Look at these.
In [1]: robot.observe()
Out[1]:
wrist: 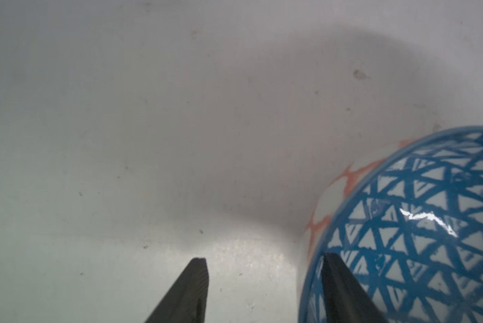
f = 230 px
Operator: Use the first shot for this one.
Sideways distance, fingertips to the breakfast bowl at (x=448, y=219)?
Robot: Right 10.5 centimeters
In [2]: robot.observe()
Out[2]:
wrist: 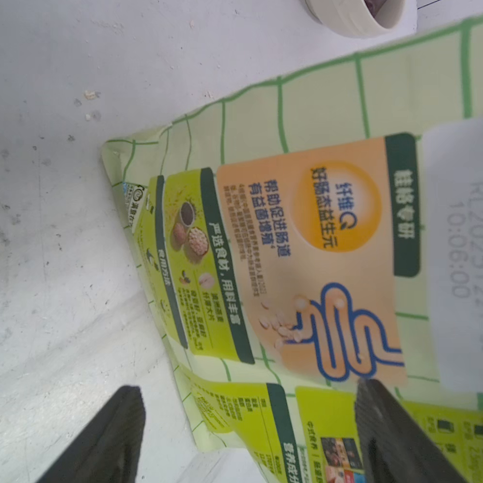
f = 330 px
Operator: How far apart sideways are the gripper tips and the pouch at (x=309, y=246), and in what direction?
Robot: Right 2.3 centimeters
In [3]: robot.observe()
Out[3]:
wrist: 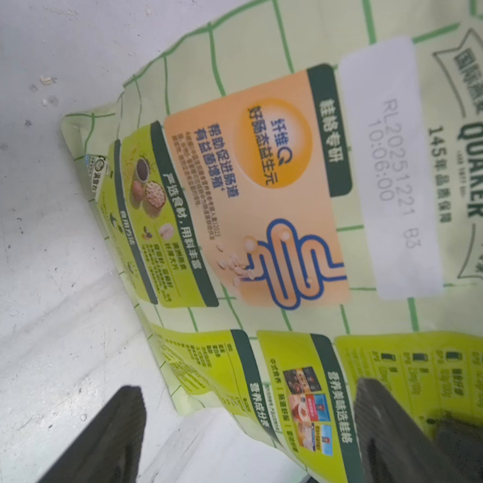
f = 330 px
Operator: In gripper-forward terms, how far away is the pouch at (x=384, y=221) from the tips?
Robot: 1.6 centimeters
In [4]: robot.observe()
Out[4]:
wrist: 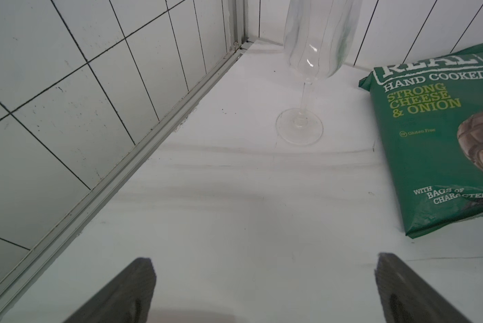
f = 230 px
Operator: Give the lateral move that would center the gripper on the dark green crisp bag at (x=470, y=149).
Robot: Right 23.3 centimeters
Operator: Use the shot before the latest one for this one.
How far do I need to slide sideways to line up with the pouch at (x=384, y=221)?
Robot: Right 4.1 centimeters
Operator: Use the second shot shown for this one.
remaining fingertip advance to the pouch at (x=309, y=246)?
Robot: 2.1 centimeters
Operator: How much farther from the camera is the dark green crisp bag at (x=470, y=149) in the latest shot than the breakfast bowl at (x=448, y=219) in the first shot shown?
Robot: 12.3 centimeters
